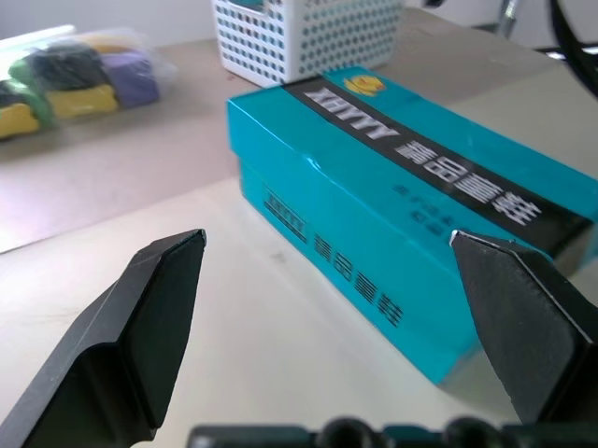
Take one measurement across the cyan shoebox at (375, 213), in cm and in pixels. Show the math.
True span: about 13.0 cm
Opposite edges: (320, 269), (468, 120)
Span in the image = sqrt((468 - 320)^2 + (269 - 120)^2) = 210 px
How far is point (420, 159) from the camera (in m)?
0.194
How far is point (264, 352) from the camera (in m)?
0.190
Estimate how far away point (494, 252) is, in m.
0.084
